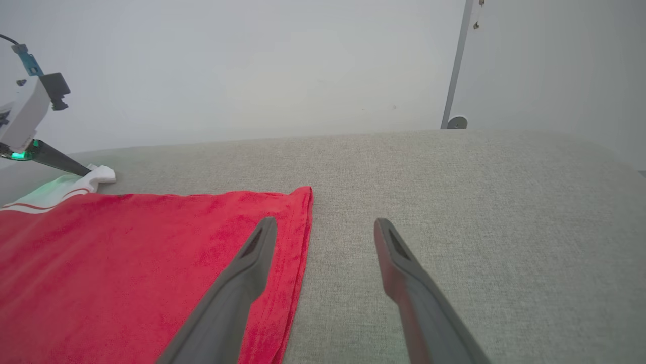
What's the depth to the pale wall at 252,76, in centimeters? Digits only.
50.4

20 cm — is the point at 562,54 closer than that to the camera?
nope

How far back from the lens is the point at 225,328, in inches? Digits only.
2.5

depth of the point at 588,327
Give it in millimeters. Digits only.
146

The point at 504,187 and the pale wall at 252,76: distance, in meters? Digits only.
0.468

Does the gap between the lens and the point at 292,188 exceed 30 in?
nope

